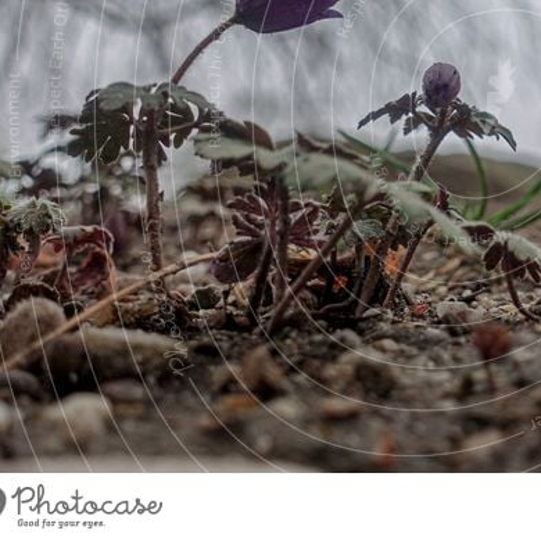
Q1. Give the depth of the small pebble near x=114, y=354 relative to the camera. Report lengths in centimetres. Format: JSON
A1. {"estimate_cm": 32.7}

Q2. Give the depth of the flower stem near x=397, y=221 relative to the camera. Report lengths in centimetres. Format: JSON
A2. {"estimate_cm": 36.2}

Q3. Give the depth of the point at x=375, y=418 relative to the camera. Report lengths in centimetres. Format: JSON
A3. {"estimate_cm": 31.1}

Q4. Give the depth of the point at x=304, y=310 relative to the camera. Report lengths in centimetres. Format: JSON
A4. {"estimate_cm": 36.4}

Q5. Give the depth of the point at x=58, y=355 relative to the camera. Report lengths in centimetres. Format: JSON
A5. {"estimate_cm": 32.6}

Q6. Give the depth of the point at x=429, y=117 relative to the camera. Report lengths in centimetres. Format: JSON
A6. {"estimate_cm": 37.9}

